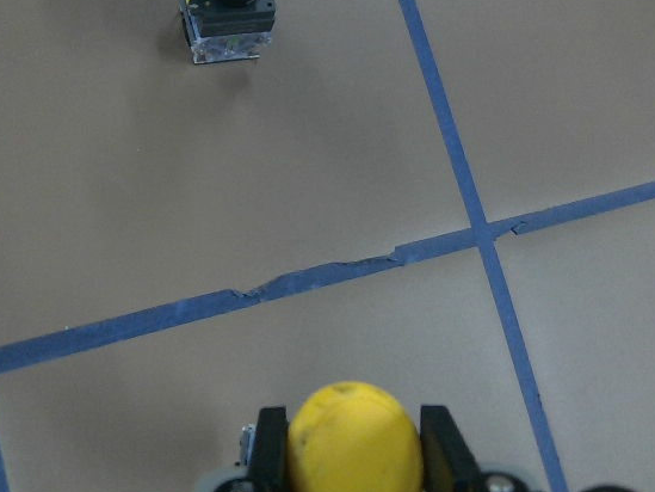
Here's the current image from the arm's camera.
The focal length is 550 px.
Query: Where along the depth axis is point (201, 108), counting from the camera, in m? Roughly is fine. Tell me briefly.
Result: From the lens, point (201, 108) is about 0.25 meters away.
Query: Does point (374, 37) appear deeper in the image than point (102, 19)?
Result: Yes
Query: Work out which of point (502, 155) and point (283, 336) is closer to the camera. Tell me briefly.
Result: The nearer to the camera, of point (502, 155) and point (283, 336), is point (283, 336).
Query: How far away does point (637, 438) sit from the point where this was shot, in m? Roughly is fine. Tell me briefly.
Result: In camera coordinates, point (637, 438) has a depth of 0.31 meters.
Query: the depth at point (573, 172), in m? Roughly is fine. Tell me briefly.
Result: The distance between the lens and point (573, 172) is 0.32 meters.
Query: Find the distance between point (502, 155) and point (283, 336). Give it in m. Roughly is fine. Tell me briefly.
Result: The estimated distance from point (283, 336) to point (502, 155) is 0.15 meters.
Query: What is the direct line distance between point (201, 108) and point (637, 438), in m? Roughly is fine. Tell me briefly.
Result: The actual distance between point (201, 108) and point (637, 438) is close to 0.29 meters.
